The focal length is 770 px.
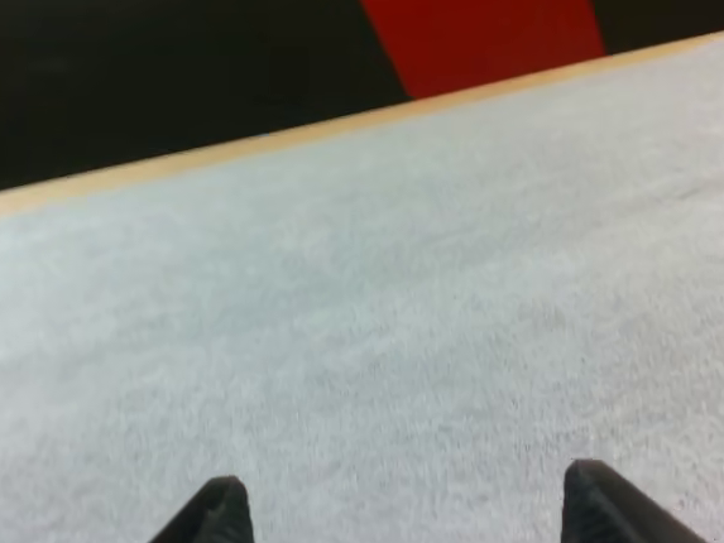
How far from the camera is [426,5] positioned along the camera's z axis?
886mm

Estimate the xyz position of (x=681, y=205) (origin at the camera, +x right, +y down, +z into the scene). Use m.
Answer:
(0.242, -0.050, 0.586)

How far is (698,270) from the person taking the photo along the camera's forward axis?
1.718ft

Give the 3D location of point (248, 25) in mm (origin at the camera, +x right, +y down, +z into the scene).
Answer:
(-122, -263, 837)

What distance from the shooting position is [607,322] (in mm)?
492

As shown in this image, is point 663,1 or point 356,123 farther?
point 663,1

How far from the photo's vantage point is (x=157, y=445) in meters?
0.443

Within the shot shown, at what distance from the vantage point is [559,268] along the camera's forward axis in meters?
0.539

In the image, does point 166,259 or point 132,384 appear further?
point 166,259

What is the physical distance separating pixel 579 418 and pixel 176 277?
0.304 m

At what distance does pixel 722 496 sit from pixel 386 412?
0.180 metres

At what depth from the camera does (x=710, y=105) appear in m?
0.708

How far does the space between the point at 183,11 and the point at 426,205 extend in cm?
36.2

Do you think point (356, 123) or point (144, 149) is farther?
point (144, 149)

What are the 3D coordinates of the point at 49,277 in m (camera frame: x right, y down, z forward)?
(-0.234, 0.004, 0.583)

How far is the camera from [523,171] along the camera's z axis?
64.5 centimetres

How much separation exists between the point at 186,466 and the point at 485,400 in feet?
0.572

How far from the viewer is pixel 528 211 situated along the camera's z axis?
59.7 cm

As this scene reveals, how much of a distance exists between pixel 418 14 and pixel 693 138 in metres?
0.359

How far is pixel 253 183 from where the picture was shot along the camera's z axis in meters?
0.668

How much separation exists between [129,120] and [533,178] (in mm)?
439

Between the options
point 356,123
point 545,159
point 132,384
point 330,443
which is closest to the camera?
point 330,443

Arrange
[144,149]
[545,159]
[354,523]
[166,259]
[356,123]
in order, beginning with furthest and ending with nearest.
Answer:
[144,149], [356,123], [545,159], [166,259], [354,523]
